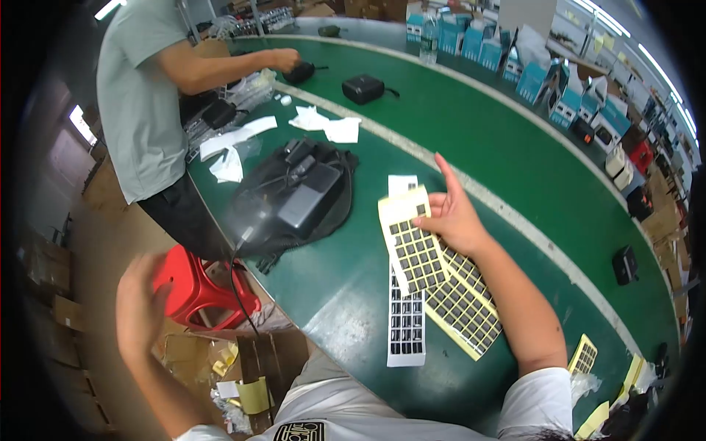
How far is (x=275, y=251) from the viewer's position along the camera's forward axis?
0.38 meters

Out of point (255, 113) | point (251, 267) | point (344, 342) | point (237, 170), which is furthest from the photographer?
point (255, 113)

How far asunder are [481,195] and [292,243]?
1.238 feet

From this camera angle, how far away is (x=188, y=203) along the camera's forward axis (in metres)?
0.48

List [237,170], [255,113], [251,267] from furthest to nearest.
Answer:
1. [255,113]
2. [237,170]
3. [251,267]

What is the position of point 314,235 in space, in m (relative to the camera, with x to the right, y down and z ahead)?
(-0.083, 0.026, 0.395)

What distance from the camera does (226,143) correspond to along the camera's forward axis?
529 millimetres

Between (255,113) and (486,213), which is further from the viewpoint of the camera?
(255,113)

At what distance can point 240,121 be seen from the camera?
570mm

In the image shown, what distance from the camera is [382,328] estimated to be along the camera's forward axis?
32.3 centimetres

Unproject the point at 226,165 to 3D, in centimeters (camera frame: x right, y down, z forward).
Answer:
(-34.7, -14.1, 49.6)

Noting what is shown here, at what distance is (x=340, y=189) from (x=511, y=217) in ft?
1.16

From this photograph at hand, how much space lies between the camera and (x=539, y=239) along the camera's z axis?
364mm

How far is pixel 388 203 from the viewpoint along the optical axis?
39.8 cm

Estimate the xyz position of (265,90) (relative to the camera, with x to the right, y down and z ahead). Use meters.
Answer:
(-0.323, -0.440, 0.624)

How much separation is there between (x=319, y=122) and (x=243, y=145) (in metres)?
0.21

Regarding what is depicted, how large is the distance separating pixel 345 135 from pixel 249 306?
948 mm

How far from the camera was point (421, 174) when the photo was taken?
1.429ft

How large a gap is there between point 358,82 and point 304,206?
40.6cm

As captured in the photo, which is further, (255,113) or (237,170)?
(255,113)

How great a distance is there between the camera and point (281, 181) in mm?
424

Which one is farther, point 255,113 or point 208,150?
point 255,113

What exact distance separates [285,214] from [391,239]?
17.9 cm
